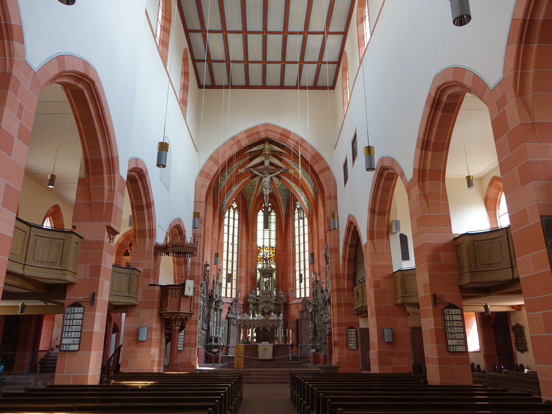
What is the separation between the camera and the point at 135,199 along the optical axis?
12375mm

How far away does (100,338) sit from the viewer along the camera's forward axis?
8750 millimetres

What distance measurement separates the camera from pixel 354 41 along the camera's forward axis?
1592 cm

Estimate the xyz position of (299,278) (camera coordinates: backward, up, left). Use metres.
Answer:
(-27.11, -4.49, -1.49)

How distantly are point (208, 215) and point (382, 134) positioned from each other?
12.4m

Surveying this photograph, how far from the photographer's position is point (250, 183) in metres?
29.7

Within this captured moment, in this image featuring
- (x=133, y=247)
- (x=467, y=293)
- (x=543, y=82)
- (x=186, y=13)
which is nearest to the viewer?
(x=543, y=82)

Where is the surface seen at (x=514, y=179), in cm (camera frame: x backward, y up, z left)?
(-570, 37, -316)

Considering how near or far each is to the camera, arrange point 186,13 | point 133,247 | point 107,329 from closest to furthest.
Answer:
point 133,247 → point 186,13 → point 107,329

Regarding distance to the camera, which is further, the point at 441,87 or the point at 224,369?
the point at 224,369

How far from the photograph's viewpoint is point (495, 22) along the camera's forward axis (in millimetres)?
6191

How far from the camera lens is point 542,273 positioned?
5.14 meters

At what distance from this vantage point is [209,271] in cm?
2277

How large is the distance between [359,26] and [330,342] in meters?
12.9

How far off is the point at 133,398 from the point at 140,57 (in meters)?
9.10

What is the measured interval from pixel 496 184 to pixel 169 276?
13894mm

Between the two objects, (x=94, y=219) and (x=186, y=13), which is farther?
(x=186, y=13)

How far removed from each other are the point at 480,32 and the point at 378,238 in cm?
757

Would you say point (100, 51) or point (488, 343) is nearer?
point (100, 51)

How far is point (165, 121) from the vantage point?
1420 cm

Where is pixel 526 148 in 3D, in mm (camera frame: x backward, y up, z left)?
(-5516, 750, -3195)

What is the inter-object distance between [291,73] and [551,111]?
15.3m

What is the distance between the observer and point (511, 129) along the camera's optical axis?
5840 millimetres
